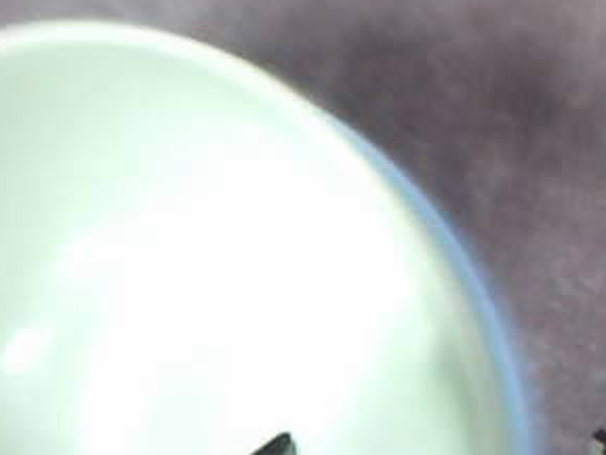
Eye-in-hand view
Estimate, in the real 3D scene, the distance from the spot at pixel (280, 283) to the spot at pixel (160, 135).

~1.6 inches

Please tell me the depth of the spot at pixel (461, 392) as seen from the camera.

~6.8 inches

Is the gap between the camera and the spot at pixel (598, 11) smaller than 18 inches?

Yes

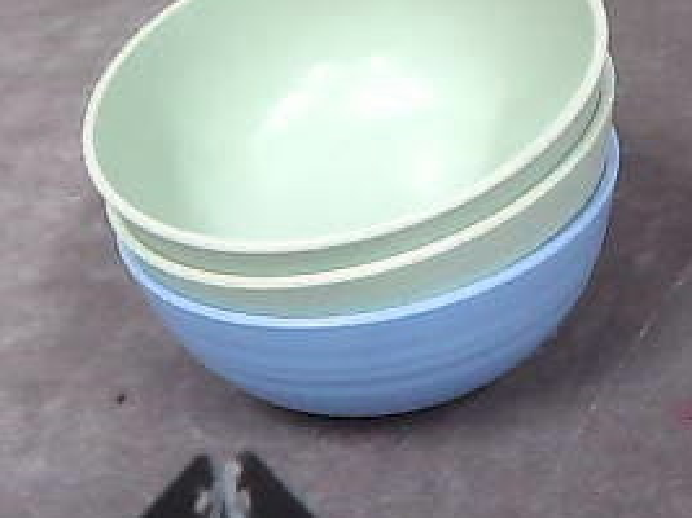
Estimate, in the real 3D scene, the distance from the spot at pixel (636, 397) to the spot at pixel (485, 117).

~3.4 inches

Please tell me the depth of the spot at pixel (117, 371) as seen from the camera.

~14.0 inches

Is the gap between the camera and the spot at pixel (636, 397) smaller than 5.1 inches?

No

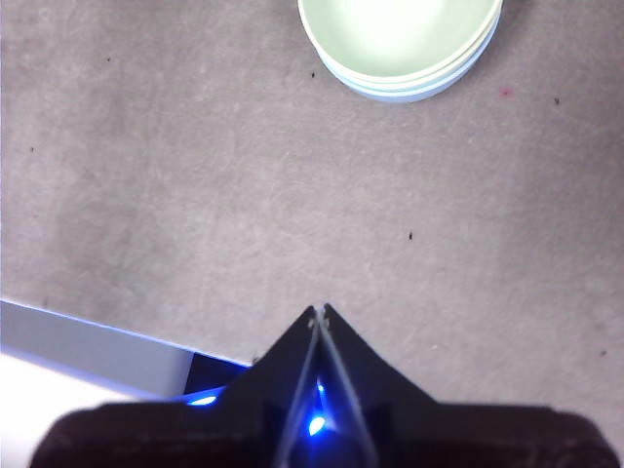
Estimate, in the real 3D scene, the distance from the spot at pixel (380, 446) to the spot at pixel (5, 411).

~19.8 inches

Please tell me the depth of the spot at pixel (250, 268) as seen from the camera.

~15.0 inches

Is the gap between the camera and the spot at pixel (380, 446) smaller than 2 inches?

No

